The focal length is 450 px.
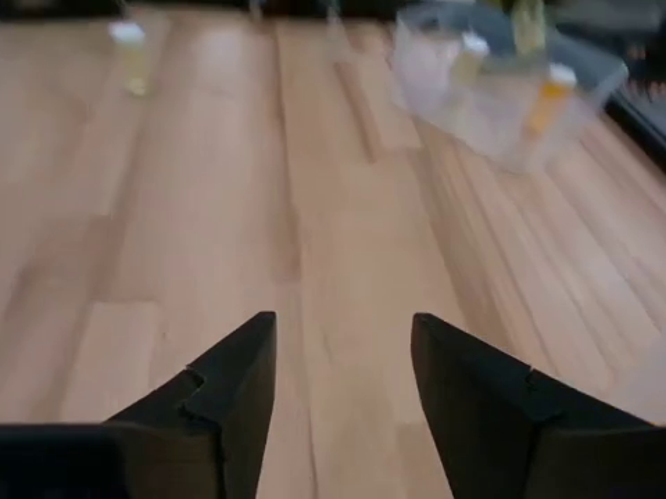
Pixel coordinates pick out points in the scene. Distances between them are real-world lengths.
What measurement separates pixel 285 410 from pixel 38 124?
342 millimetres

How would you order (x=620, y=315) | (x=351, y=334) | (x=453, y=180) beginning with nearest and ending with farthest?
(x=351, y=334) → (x=620, y=315) → (x=453, y=180)

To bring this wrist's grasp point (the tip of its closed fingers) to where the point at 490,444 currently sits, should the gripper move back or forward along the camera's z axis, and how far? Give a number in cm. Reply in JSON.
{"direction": "back", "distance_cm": 3.8}

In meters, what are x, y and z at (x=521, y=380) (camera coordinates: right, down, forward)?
(0.029, 0.021, 0.071)

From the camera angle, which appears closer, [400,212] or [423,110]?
[400,212]

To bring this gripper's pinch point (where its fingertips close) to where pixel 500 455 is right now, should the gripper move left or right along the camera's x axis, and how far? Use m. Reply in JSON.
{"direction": "right", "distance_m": 0.021}

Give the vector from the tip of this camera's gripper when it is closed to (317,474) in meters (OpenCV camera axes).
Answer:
(-0.013, 0.096, 0.118)

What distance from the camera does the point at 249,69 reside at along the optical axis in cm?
50.7

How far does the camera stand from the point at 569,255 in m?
0.37

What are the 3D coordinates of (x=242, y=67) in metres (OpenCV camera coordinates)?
(-0.105, -0.209, 0.510)

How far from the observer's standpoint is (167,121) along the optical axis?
41.8 cm

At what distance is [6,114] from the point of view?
0.39 meters

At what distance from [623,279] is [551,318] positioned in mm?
87

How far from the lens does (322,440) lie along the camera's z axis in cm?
24.0

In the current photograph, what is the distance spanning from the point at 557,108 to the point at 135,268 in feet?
1.37

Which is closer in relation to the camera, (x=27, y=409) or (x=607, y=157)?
(x=27, y=409)

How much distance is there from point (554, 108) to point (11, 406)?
506mm

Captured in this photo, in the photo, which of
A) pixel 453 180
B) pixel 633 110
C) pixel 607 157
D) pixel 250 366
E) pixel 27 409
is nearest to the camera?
pixel 250 366

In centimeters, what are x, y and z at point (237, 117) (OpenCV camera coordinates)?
(-9.4, -13.0, 43.8)

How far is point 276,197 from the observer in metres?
0.37

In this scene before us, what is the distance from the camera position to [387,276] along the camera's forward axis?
32.6 cm

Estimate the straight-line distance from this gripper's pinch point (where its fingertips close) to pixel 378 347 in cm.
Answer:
18.2

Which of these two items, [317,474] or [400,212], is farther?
[400,212]

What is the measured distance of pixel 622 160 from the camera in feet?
1.59

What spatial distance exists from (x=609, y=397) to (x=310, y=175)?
10.63 inches

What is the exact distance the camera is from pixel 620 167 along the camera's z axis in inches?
18.70

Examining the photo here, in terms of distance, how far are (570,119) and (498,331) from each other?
25.8 cm
